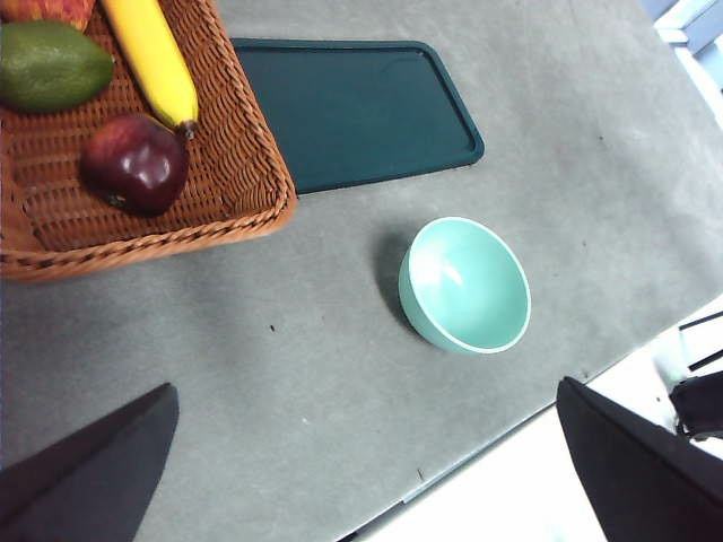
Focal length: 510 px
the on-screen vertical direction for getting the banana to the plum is down
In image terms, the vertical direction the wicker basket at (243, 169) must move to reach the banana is up.
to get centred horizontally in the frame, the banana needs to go right.
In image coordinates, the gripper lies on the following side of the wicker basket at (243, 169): right.
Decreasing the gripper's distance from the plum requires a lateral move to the left.
